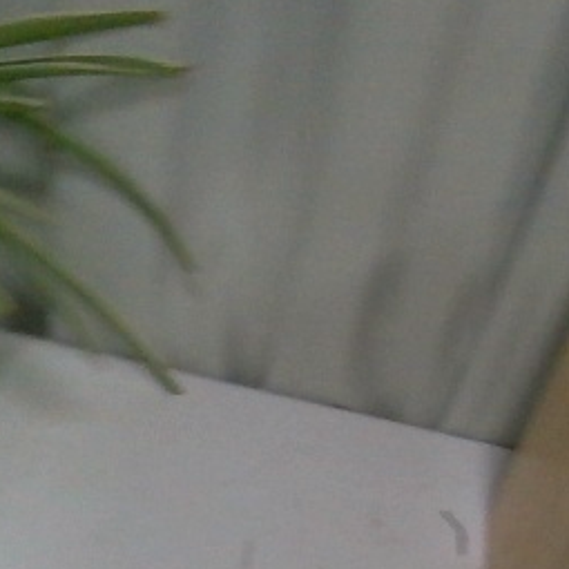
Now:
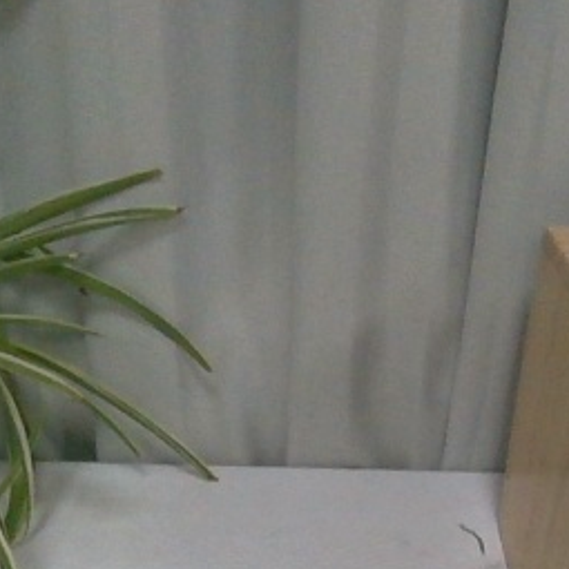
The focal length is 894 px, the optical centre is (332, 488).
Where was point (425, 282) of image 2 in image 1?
[470, 225]
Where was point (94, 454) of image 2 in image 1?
[47, 332]
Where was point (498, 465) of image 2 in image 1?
[509, 440]
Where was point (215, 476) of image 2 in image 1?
[180, 388]
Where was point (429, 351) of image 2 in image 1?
[456, 305]
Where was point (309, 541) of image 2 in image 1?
[268, 498]
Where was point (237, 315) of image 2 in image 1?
[236, 213]
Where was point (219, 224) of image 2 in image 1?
[233, 98]
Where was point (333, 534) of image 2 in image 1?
[297, 494]
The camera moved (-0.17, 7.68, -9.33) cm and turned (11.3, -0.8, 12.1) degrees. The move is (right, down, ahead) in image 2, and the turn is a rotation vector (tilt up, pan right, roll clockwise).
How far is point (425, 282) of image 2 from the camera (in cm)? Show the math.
In image 1: (470, 225)
Lens distortion: small
Corrected for the turn = (470, 225) rotated by (-11.3, 0.8, -12.1) degrees = (439, 384)
Disparity in y = 384 - 282 = 102 px
Pixels from centre = 384 - 488 = -104 px
Depth = (focal length * move down - pixels from centre * move ahead) / disparity = (894 * 7.68 - (-104) * (-9.33)) / 102 = (6865.92 - 970.32) / 102 = 5895.6 / 102 = 57.8 cm
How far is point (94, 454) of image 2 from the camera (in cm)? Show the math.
In image 1: (47, 332)
Lens distortion: small
Corrected for the turn = (47, 332) rotated by (-11.3, 0.8, -12.1) degrees = (55, 570)
Disparity in y = 570 - 454 = 116 px
Pixels from centre = 570 - 488 = 82 px
Depth = (focal length * move down - pixels from centre * move ahead) / disparity = (894 * 7.68 - 82 * (-9.33)) / 116 = (6865.92 - (-765.06)) / 116 = 7630.98 / 116 = 65.8 cm
